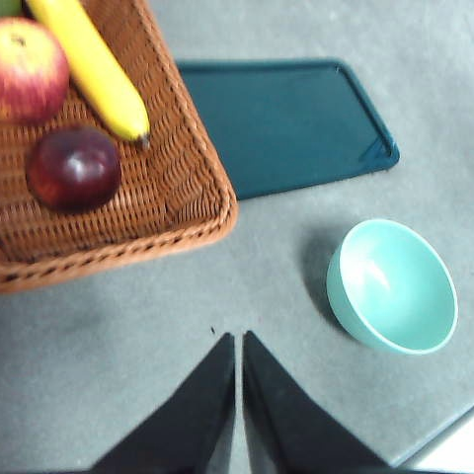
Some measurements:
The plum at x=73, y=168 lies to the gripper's left.
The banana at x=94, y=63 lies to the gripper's left.
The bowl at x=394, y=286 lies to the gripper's right.
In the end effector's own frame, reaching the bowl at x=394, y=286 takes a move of 6.0 inches right, 5.1 inches down and 11.6 inches forward.
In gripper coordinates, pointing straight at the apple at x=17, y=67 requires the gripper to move up.
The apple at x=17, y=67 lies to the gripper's left.
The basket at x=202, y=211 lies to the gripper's left.
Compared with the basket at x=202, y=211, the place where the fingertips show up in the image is lower.
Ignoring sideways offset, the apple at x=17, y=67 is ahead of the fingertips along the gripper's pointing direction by 8.6 inches.
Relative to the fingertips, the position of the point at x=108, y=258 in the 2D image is higher.
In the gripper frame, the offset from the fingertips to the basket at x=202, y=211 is 1.2 inches left, 1.2 inches down and 8.8 inches forward.
